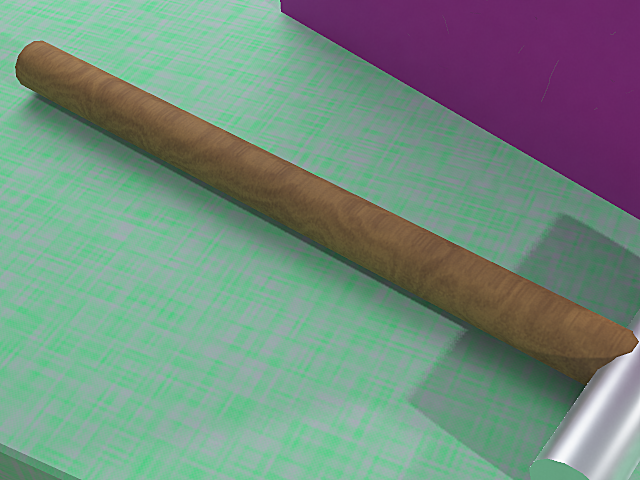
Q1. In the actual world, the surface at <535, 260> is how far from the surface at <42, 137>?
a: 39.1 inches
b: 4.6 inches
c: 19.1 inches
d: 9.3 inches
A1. d

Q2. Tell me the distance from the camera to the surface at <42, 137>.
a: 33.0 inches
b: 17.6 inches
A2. b

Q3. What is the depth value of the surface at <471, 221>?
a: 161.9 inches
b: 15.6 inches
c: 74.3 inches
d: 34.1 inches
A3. b

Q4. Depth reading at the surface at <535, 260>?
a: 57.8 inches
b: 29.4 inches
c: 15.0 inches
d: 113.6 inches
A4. c

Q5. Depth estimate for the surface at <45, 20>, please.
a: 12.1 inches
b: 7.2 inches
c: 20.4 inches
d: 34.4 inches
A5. c

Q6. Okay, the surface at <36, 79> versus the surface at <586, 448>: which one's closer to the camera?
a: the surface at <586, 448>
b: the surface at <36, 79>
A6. a

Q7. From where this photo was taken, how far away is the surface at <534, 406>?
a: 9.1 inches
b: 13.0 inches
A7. b

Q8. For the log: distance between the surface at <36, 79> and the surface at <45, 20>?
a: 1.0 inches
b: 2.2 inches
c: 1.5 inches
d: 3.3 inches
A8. d

